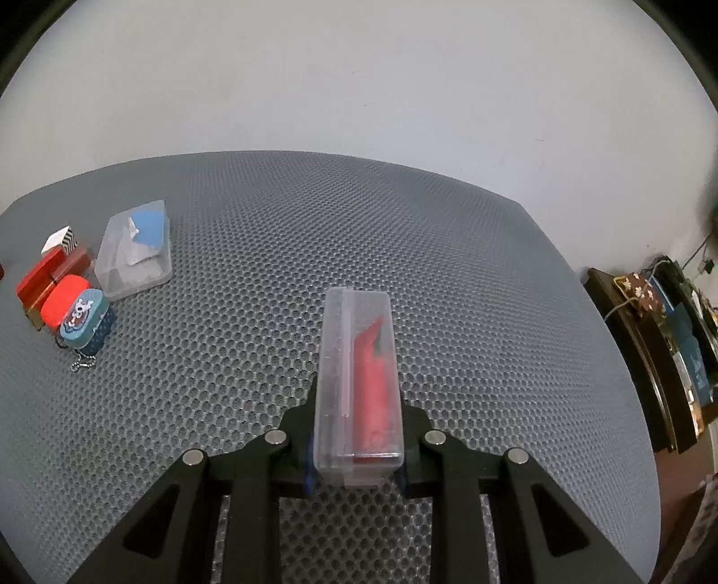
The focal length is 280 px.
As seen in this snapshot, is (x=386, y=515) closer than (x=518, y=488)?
No

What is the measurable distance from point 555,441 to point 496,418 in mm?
60

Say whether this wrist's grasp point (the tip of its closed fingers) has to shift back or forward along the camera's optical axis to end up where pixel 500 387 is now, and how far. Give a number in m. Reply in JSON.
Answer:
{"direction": "forward", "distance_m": 0.036}

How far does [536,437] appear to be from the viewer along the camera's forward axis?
14.3cm

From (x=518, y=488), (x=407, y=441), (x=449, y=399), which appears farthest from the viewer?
(x=449, y=399)

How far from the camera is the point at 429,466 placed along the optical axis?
7.2 centimetres

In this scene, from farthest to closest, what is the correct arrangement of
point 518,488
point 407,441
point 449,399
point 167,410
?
point 449,399 → point 167,410 → point 407,441 → point 518,488

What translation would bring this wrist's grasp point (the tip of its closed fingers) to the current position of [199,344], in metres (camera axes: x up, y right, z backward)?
(0.011, -0.097, -0.015)

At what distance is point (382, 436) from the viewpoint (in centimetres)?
7.8

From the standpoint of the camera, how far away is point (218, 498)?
0.06 m

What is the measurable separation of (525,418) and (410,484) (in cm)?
13.4

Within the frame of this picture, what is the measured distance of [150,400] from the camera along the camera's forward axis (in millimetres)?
114

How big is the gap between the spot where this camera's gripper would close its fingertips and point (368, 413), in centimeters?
4.6

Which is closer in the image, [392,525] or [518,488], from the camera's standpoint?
[518,488]

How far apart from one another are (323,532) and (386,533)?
30 millimetres

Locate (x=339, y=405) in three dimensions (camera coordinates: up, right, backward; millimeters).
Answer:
(-34, -6, -85)

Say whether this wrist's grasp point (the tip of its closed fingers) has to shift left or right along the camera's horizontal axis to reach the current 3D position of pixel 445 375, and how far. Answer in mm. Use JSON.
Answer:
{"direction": "right", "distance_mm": 54}

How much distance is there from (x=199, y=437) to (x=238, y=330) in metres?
0.07

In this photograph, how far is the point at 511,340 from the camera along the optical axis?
196mm

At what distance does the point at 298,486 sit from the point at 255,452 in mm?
16

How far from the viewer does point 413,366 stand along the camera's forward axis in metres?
0.17

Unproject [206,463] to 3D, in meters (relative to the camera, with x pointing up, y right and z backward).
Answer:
(-0.047, -0.044, -0.060)

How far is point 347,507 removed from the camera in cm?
10.4

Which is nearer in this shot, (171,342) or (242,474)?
(242,474)

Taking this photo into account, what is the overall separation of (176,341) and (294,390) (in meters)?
0.08

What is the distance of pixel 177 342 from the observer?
142 millimetres

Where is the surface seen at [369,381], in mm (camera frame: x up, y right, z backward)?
(-27, 3, -92)
